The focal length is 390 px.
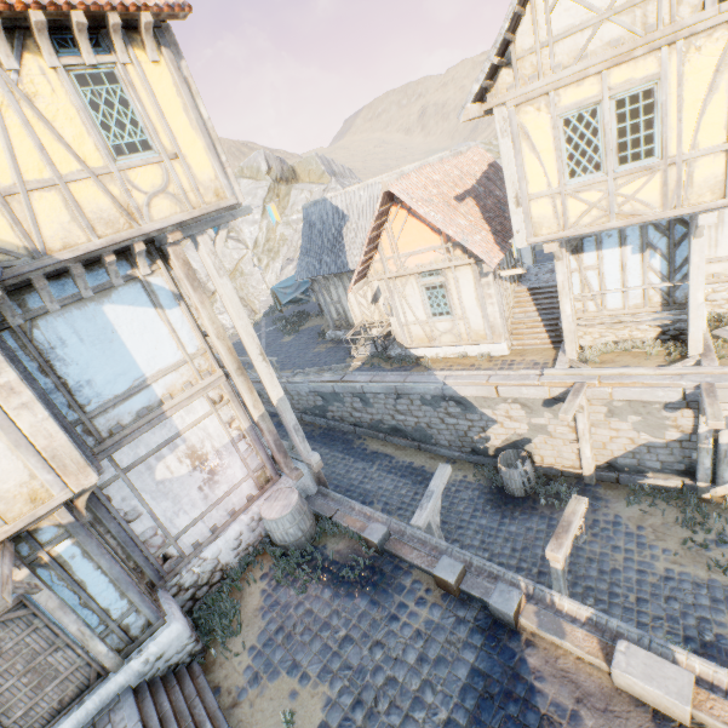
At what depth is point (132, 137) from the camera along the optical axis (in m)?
6.22

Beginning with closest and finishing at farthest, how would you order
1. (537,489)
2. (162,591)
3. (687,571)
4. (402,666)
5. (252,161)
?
(402,666)
(162,591)
(687,571)
(537,489)
(252,161)

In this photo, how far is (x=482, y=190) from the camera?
560 inches

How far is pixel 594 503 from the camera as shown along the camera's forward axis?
10.9m

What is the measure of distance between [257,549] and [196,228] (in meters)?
6.97

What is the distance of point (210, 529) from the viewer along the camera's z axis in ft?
27.1

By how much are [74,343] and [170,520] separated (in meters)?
3.80

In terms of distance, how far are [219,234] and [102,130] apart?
2.42m

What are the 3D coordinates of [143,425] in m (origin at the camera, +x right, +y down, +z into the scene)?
(-4.09, 1.14, 7.13)

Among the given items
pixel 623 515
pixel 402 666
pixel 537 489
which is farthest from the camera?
pixel 537 489

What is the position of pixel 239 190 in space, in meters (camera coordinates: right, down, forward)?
(-2.50, -3.46, 7.68)

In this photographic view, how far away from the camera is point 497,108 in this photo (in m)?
8.14

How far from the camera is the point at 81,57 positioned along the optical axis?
223 inches

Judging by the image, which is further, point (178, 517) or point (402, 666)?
point (178, 517)

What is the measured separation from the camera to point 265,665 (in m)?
6.61

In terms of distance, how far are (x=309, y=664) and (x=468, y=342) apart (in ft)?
33.6

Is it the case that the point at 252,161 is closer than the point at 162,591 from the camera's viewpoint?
No

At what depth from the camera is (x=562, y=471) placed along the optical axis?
473 inches

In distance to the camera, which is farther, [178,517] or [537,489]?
[537,489]

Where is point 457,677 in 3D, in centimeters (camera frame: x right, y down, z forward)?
(133, 449, 561)

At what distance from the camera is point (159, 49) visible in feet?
21.0

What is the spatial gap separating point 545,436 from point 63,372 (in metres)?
11.9

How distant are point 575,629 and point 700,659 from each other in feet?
4.45
